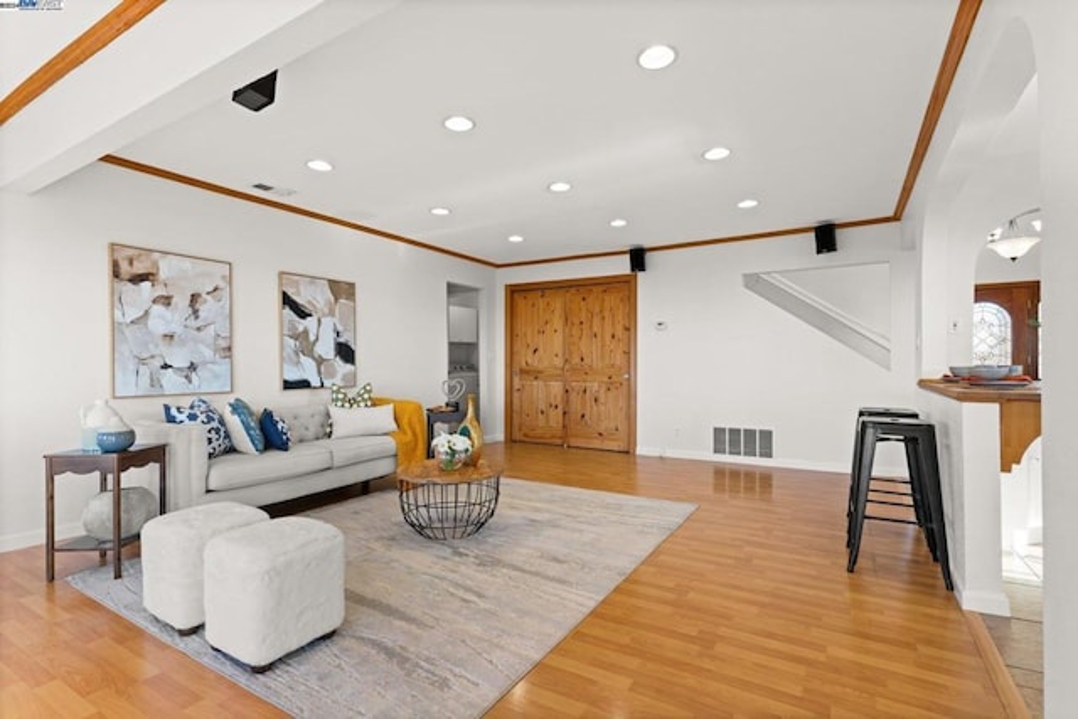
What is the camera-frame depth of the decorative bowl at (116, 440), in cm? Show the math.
Opposite edges: (96, 442), (135, 438)
True size across the view: about 21.5 cm
Size in the image = sqrt((135 - 96)^2 + (442 - 438)^2) = 39 px
Focal length: about 500 px
Distance from the camera = focal length * true size / size in the image = 500 * 21.5 / 39 = 275.6 cm
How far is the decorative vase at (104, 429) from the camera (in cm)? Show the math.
Opposite edges: (81, 433), (133, 433)
True size across the view: about 28.8 cm
Size in the image = 133 - 81 = 52 px
Distance from the camera = focal length * true size / size in the image = 500 * 28.8 / 52 = 276.9 cm
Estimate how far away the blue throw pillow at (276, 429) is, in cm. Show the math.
Opposite edges: (271, 409), (278, 450)
True size across the view: about 31.3 cm
Size in the image = sqrt((278 - 271)^2 + (450 - 409)^2) = 42 px
Distance from the camera = focal length * true size / size in the image = 500 * 31.3 / 42 = 372.6 cm
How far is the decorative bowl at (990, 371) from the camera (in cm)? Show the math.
Opposite edges: (969, 371), (1010, 372)
True size across the view: about 19.6 cm
Size in the image = sqrt((1010 - 969)^2 + (372 - 371)^2) = 41 px
Distance from the camera = focal length * true size / size in the image = 500 * 19.6 / 41 = 239.0 cm
